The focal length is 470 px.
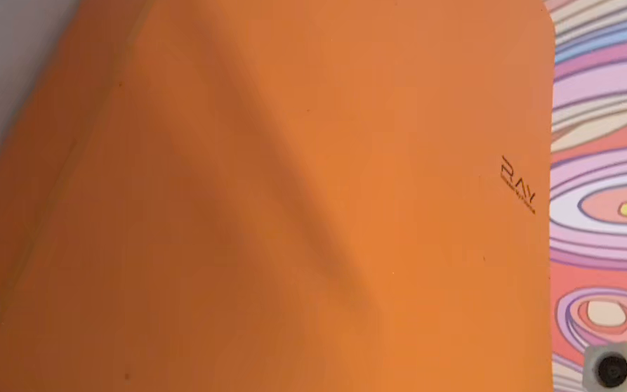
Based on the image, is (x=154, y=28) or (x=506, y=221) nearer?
(x=154, y=28)

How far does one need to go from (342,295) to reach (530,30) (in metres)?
0.215

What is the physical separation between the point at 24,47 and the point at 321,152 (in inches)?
2.97

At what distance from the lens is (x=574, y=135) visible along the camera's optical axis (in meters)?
0.452

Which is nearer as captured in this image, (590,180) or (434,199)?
(434,199)

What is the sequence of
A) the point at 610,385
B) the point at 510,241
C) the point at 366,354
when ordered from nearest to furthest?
the point at 366,354
the point at 510,241
the point at 610,385

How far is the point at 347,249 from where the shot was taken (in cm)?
14.9

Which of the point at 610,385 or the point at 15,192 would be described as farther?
the point at 610,385

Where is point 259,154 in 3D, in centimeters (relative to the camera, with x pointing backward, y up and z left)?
(-13.3, 1.0, 1.3)

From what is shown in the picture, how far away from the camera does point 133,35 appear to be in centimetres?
11.6

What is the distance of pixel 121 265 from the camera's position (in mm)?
104

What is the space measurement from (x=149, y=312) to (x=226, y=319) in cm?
1.9

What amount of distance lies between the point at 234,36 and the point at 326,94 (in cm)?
3.4

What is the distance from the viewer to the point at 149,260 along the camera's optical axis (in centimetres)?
10.8

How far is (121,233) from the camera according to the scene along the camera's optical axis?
0.345ft

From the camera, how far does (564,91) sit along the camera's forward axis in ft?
1.410

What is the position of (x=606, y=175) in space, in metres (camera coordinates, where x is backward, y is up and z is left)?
(-0.466, 0.020, -0.311)

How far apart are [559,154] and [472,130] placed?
0.313m

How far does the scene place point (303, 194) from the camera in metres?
0.141

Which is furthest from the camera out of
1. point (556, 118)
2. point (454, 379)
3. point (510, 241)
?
point (556, 118)

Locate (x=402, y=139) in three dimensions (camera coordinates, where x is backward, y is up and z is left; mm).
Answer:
(-179, 19, -35)

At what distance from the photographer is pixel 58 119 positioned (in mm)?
106

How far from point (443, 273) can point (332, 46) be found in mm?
90
